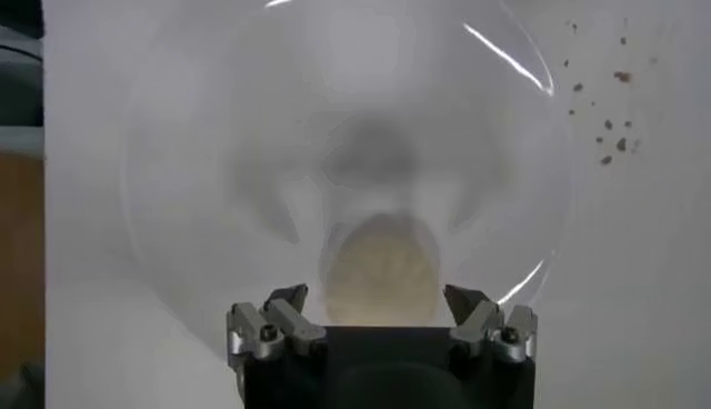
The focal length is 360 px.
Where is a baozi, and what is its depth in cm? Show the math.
Pixel: (380, 269)
Edge pixels: (324, 277), (438, 277)
Apparent span = 438 - 324 = 114 px
Real span ~ 8.6 cm
Distance from the camera = focal length * real span / apparent span = 360 * 8.6 / 114 = 27.2 cm
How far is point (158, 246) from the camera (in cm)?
25.8
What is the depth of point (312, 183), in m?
0.270
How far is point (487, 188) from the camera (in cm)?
28.2
